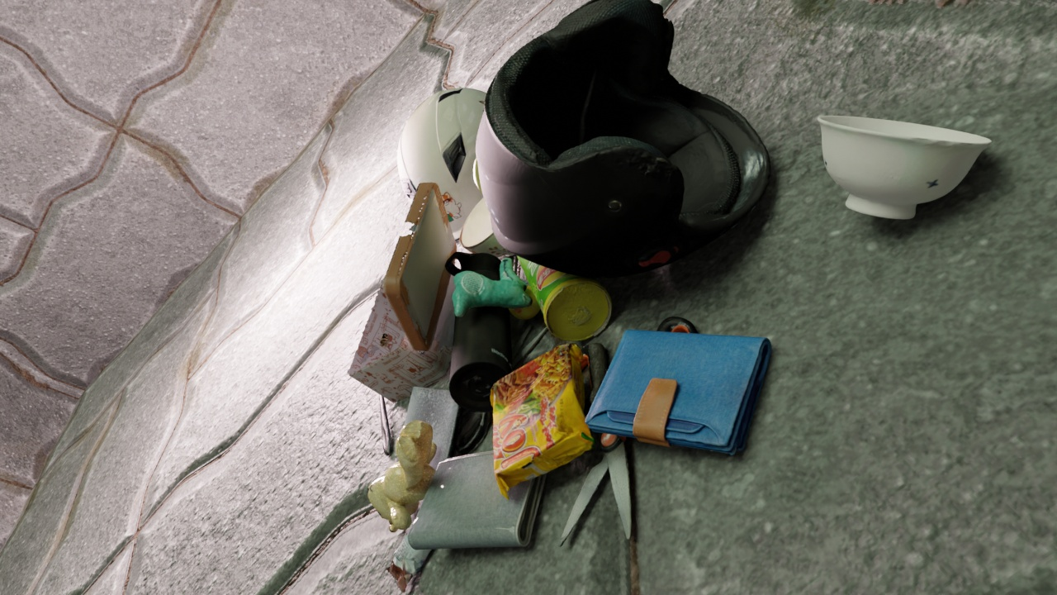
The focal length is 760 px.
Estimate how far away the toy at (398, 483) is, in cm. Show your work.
Edges: (430, 424), (383, 518)
Actual size ≈ 10.9 cm
Size in the image = √((430 − 383)² + (518 − 424)²) = 105 px
Distance = focal length × actual size / size in the image = 760 × 10.9 / 105 = 78.9 cm
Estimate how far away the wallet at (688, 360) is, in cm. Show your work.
Edges: (597, 392), (759, 392)
Actual size ≈ 13.2 cm
Size in the image = 759 − 597 = 162 px
Distance = focal length × actual size / size in the image = 760 × 13.2 / 162 = 61.9 cm
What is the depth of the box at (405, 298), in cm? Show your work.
Edges: (438, 187), (364, 385)
Actual size ≈ 27.3 cm
Size in the image = √((438 − 364)² + (385 − 187)²) = 211 px
Distance = focal length × actual size / size in the image = 760 × 27.3 / 211 = 98.3 cm
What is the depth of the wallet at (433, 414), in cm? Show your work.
Edges: (447, 390), (431, 466)
Actual size ≈ 8.9 cm
Size in the image = √((447 − 431)² + (466 − 390)²) = 78 px
Distance = focal length × actual size / size in the image = 760 × 8.9 / 78 = 86.7 cm
